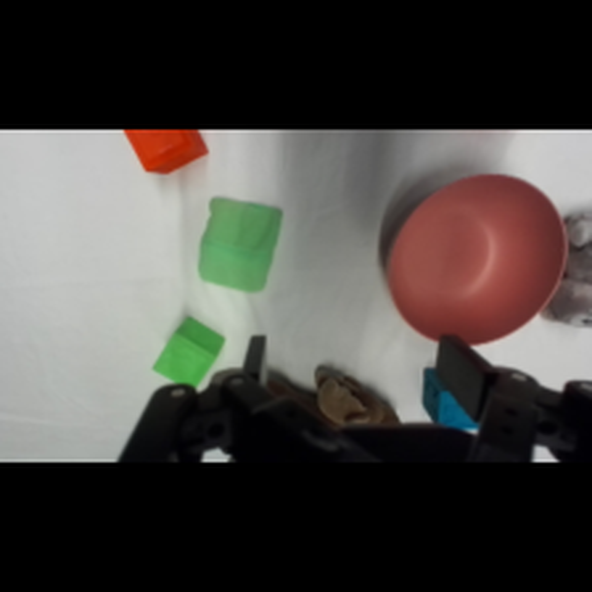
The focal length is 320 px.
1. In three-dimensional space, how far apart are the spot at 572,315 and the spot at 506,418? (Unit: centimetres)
approximately 36.6 cm
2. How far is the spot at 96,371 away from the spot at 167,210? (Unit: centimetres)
approximately 23.9 cm
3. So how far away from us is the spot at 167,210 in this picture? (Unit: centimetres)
approximately 36.6 cm
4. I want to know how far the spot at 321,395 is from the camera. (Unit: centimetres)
approximately 38.6 cm
